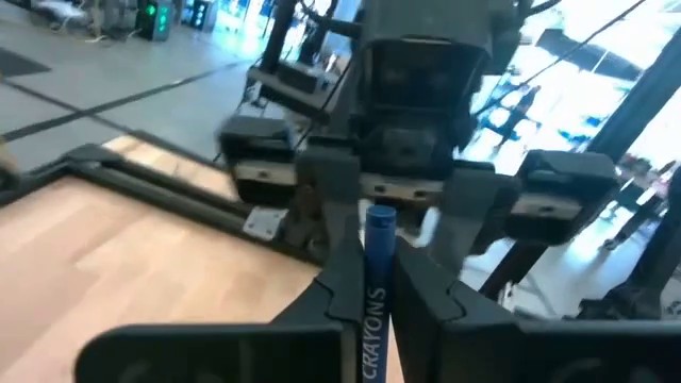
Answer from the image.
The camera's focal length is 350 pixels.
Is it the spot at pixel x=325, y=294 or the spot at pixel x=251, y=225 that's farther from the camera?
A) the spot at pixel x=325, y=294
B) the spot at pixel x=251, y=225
B)
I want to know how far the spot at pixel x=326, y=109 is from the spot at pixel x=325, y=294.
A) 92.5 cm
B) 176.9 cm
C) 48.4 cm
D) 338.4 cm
A)
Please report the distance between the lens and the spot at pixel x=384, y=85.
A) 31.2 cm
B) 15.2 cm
B)
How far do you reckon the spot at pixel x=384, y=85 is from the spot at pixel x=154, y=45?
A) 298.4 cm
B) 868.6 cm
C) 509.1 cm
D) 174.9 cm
C)
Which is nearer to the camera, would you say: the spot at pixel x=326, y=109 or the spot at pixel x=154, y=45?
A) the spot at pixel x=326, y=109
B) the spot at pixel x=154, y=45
A)
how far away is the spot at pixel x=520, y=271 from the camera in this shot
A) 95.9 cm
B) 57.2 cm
B)
